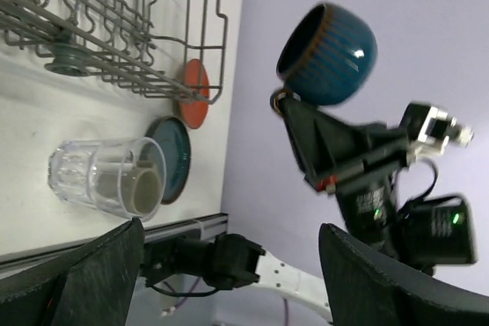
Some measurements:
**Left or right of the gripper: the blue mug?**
Right.

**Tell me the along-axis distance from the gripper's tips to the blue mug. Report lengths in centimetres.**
17.9 cm.

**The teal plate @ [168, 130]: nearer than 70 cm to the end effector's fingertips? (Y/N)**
Y.

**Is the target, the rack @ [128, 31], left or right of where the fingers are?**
Left.

